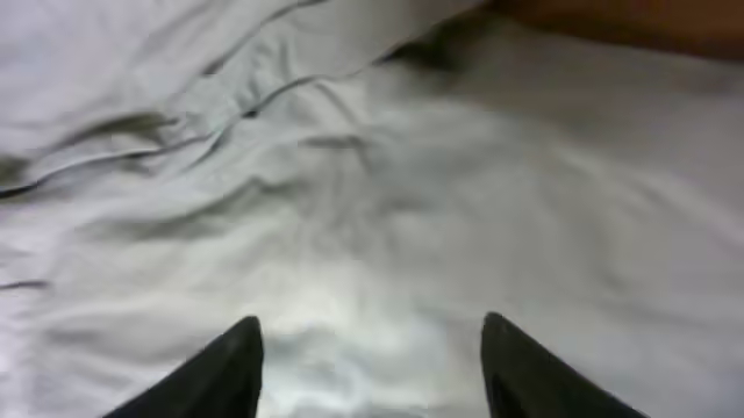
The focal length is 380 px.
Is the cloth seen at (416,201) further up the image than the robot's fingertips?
yes
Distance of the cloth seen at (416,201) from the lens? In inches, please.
about 8.1 in
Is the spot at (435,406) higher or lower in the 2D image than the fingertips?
lower
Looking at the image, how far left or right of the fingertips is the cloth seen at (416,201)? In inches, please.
right by 1.0 in
